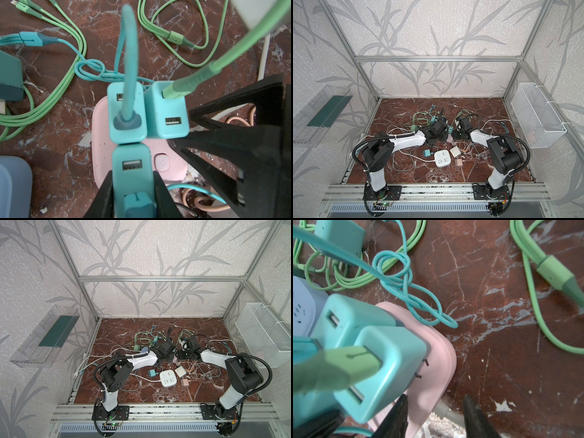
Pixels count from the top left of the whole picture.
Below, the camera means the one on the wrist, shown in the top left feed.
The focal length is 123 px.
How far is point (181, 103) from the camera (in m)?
0.089
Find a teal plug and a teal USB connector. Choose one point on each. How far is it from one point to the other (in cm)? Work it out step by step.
Teal plug: pixel (142, 156), depth ≈ 7.8 cm
Teal USB connector: pixel (137, 204), depth ≈ 6.5 cm
Offset across the image ≈ 1.9 cm
Depth offset = 7.8 − 6.5 = 1.3 cm
Distance = √(offset across the image² + depth offset²) = √(1.9² + 1.3²) = 2.3 cm
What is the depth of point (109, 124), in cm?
8.0
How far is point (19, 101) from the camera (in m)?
0.147
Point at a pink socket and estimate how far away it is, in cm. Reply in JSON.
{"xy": [101, 151], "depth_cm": 11.8}
